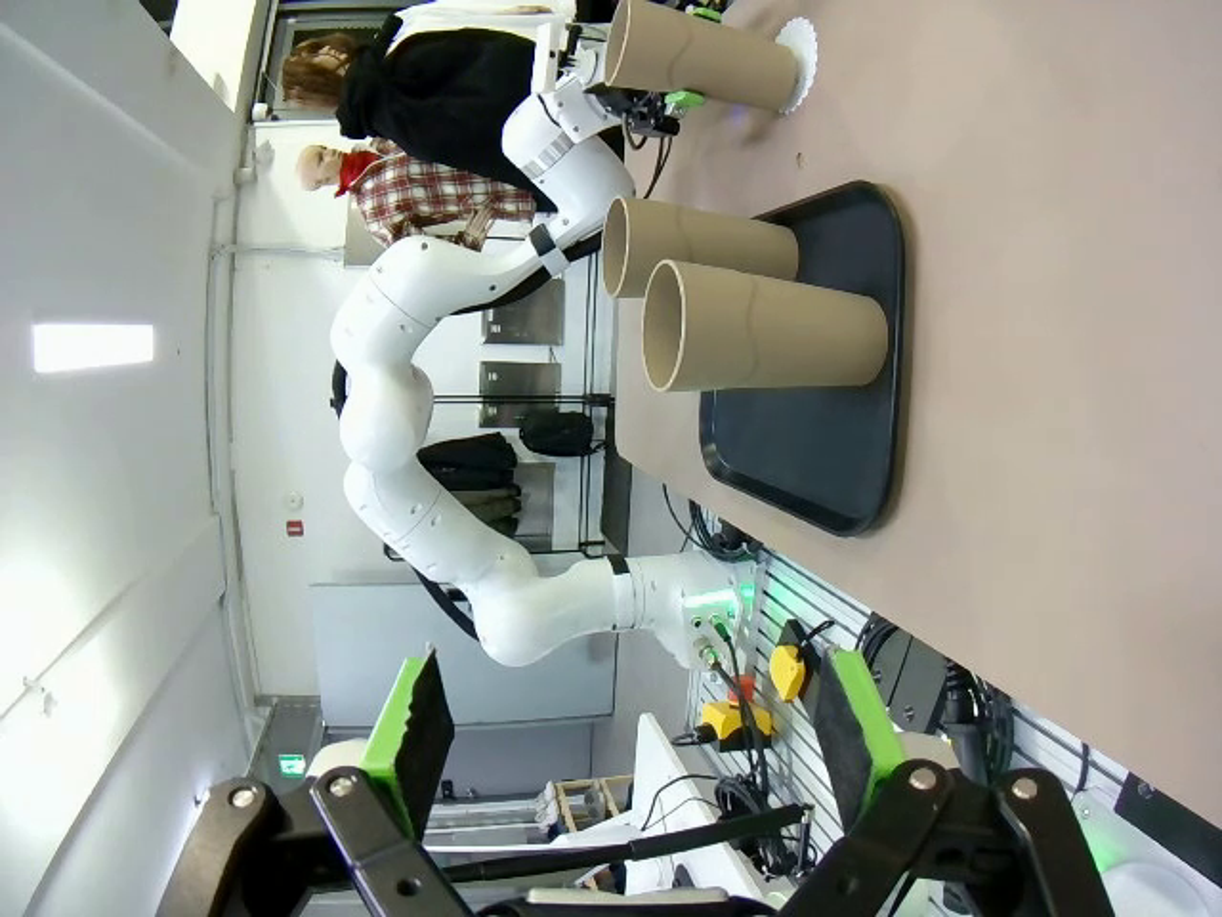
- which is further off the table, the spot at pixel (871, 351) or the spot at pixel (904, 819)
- The spot at pixel (904, 819).
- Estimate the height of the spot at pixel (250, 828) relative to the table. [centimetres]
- 33.9 centimetres.
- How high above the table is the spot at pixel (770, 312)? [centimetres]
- 10.1 centimetres.
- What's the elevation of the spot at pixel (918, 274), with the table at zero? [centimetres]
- 0.0 centimetres.
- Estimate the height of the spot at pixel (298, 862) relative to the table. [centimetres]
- 33.4 centimetres.
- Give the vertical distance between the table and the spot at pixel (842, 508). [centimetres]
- 0.0 centimetres.
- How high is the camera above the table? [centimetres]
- 30.7 centimetres.
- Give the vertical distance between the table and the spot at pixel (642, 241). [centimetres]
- 14.9 centimetres.
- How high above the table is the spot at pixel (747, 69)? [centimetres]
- 5.4 centimetres.
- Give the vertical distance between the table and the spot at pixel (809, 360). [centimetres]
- 6.6 centimetres.
